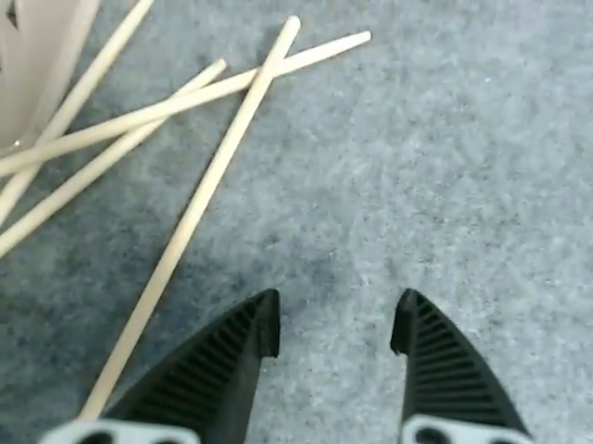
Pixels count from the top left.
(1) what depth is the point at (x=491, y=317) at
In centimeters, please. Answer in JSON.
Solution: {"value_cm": 15.6}
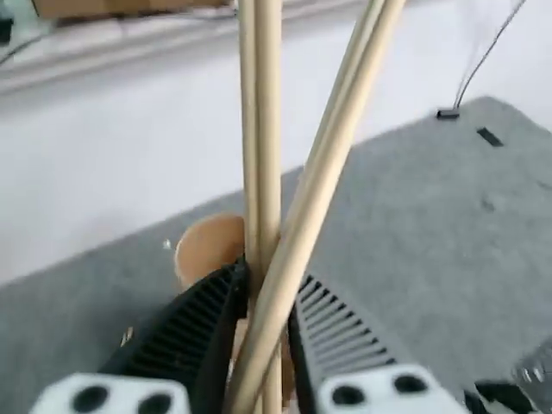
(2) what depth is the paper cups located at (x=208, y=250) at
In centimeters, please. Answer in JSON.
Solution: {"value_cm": 30.7}
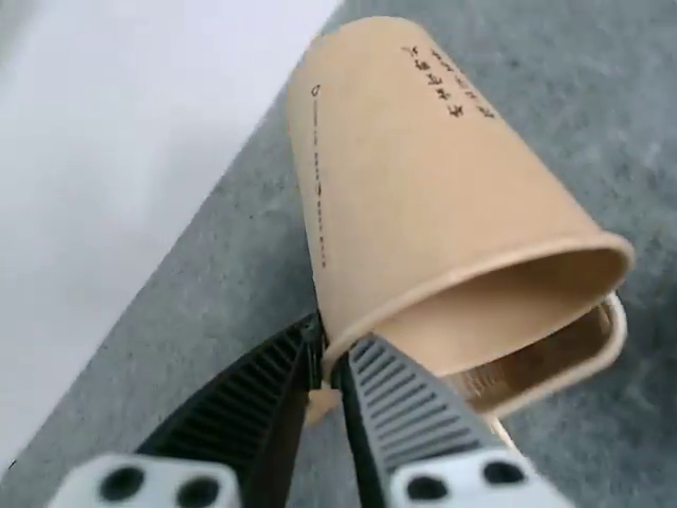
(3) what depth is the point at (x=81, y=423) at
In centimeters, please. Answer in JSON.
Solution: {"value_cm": 50.0}
